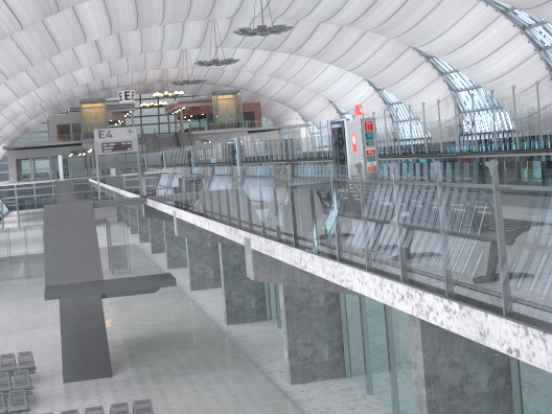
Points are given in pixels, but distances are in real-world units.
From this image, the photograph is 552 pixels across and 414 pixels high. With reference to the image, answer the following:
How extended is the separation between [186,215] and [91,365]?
8228mm

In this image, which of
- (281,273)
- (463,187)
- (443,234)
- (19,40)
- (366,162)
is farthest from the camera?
(19,40)

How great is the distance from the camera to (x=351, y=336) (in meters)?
25.1

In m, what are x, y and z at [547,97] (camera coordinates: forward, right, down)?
(17.48, 5.16, -2.08)

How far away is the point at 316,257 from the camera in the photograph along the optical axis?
1101 centimetres

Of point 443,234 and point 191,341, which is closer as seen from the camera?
point 443,234

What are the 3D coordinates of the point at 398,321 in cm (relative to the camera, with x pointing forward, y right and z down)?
(2132, 280, 259)

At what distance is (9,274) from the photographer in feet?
171

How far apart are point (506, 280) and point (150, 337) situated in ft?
93.0

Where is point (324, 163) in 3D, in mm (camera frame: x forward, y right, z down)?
(27338, 1437, -1286)

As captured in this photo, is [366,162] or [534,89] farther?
[366,162]

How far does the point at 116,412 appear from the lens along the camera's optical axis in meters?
21.1

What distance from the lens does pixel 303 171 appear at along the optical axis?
11151mm

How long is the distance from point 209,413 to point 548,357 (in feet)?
59.1

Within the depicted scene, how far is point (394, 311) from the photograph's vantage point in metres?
21.5

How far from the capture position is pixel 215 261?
45.2m

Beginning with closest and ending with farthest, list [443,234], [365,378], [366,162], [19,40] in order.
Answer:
[443,234]
[366,162]
[365,378]
[19,40]

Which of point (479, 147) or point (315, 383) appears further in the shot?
point (315, 383)

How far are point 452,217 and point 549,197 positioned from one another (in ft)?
4.86

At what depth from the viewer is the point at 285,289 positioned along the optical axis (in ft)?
83.2

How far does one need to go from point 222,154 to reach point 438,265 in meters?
46.5

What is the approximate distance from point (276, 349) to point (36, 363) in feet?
25.8

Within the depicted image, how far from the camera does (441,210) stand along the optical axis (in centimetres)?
717
